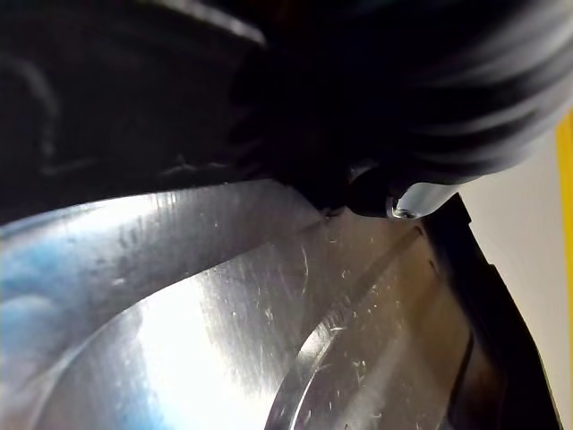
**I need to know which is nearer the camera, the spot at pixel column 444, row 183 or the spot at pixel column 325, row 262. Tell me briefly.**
Looks like the spot at pixel column 444, row 183.

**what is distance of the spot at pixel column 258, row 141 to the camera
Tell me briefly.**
The camera is 8.4 cm from the spot at pixel column 258, row 141.

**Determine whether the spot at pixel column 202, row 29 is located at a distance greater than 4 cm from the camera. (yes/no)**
Yes

